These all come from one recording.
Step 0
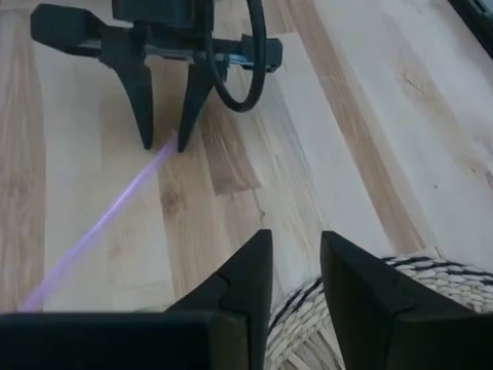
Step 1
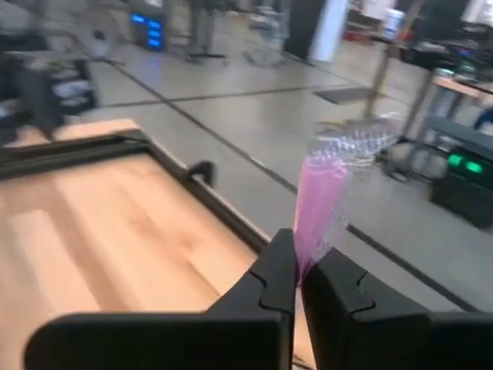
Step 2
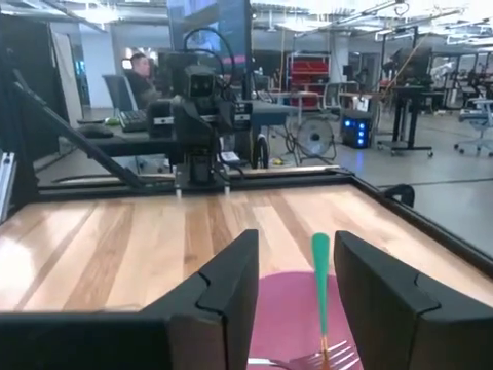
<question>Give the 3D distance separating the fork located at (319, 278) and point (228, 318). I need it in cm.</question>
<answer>25.2</answer>
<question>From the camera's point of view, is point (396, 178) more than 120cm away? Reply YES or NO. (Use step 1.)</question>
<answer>YES</answer>
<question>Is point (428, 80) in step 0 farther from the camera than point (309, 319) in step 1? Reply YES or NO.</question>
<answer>YES</answer>
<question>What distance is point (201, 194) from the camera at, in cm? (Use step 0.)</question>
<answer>28.7</answer>
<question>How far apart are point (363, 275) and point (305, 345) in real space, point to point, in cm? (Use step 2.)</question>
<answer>24.6</answer>
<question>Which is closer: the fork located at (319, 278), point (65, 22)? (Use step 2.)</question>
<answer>fork located at (319, 278)</answer>
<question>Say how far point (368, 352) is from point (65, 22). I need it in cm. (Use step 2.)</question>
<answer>579.2</answer>
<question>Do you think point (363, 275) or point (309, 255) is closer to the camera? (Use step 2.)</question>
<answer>point (363, 275)</answer>
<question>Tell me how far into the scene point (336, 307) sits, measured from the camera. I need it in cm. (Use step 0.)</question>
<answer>8.7</answer>
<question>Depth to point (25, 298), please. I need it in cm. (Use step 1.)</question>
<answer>40.6</answer>
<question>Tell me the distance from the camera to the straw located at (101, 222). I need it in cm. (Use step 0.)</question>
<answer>27.3</answer>
